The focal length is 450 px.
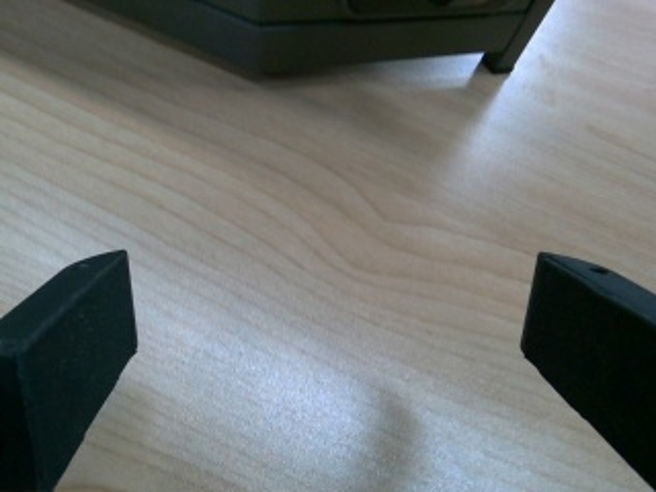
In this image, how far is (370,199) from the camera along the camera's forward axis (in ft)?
0.526

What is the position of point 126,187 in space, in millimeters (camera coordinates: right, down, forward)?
(-67, -19, 142)

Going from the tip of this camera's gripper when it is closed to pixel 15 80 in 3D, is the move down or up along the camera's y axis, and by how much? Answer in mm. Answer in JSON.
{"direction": "up", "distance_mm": 69}

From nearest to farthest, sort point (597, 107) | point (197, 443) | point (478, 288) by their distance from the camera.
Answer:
point (197, 443) → point (478, 288) → point (597, 107)

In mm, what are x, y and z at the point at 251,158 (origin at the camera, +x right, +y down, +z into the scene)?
(-29, -32, 162)

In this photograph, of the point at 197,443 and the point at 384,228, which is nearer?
the point at 197,443

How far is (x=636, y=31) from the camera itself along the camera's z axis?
0.896ft

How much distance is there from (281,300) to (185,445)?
47 millimetres

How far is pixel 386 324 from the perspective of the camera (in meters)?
0.135

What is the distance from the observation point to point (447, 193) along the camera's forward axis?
0.559 feet

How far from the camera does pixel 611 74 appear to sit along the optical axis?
24.0 cm

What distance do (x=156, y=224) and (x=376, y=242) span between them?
7.1 cm

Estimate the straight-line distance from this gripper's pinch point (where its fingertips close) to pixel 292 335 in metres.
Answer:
0.024

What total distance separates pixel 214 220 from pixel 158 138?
42 mm

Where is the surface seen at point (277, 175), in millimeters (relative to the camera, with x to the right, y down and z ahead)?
(-19, -26, 161)

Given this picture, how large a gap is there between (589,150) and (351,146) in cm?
10.5

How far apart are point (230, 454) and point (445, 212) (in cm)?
10.8

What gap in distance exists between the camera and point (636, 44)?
264 mm

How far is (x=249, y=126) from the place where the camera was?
0.171 metres

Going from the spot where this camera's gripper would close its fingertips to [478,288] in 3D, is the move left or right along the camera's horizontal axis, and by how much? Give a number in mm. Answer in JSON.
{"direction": "right", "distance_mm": 49}

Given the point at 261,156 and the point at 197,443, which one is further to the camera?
the point at 261,156

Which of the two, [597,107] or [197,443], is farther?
[597,107]

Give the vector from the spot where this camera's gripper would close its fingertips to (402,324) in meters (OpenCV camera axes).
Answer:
(0.023, 0.017, 0.023)

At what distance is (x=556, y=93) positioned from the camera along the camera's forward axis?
0.221m

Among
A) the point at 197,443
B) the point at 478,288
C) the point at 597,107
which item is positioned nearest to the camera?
the point at 197,443

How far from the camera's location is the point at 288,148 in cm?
16.9

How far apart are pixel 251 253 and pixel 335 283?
0.092 ft
